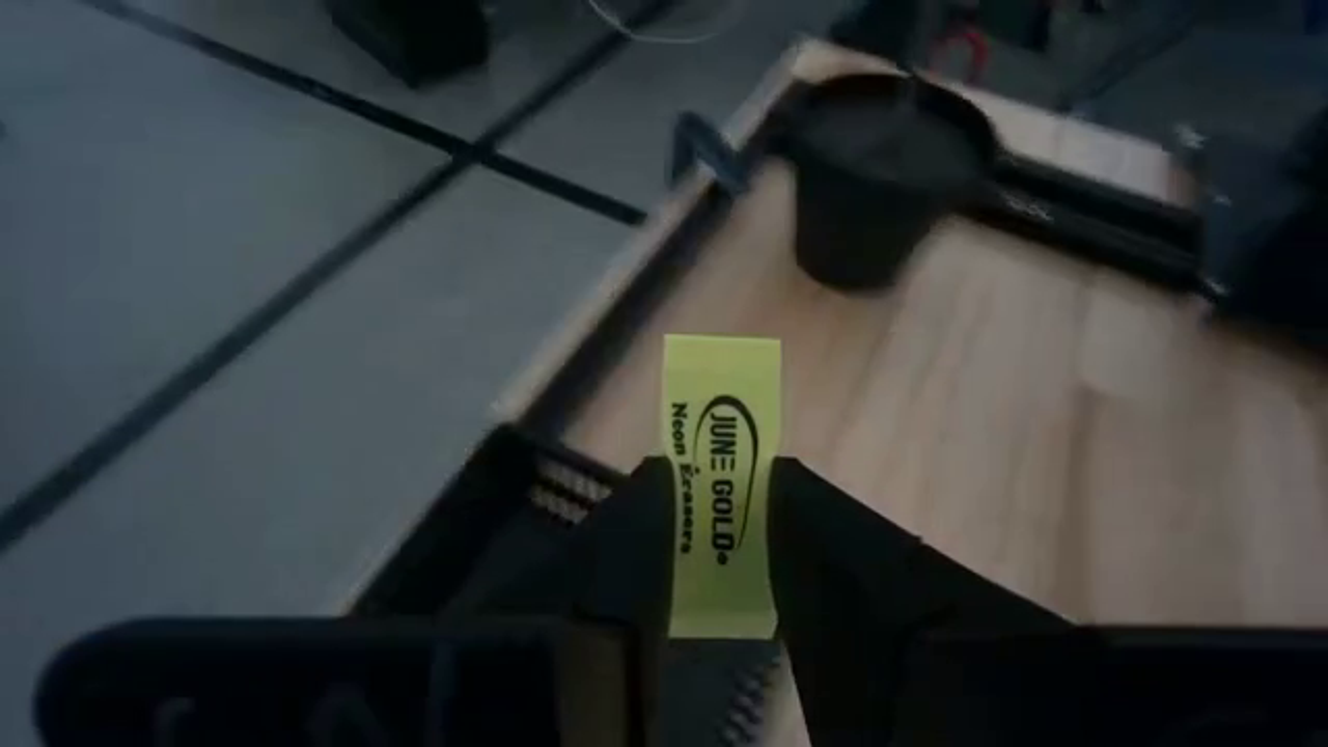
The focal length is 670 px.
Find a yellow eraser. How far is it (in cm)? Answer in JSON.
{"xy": [721, 370], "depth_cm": 11.6}
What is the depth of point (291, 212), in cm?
165.2
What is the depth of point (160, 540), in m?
1.139
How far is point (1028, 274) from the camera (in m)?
0.457
